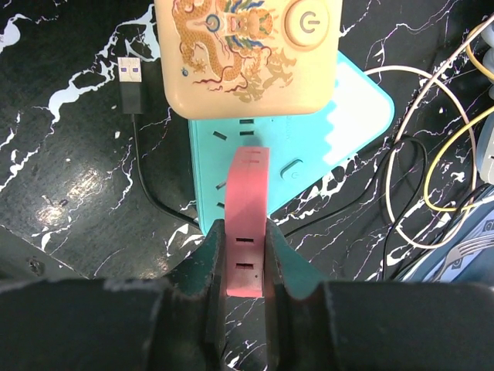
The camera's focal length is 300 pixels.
What's the left-right separation from the fingertips to the round power button, in centimetres?
2.0 to the right

How far forward until the jaws are level with the round power button, in centimetres? Leave out the unit.
2.1

